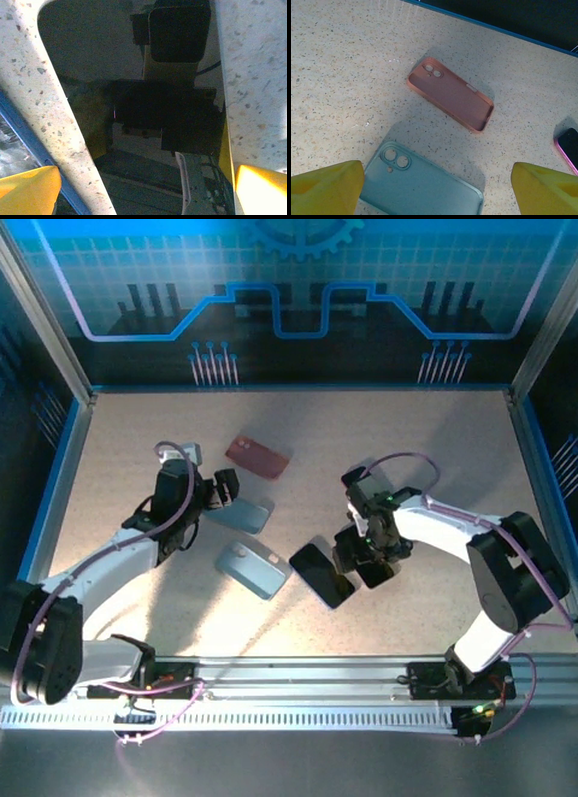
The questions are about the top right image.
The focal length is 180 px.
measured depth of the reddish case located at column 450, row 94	29.7 cm
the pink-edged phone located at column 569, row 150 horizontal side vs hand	Right
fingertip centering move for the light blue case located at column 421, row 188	Left by 1.9 cm, down by 11.6 cm
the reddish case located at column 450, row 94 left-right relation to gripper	Right
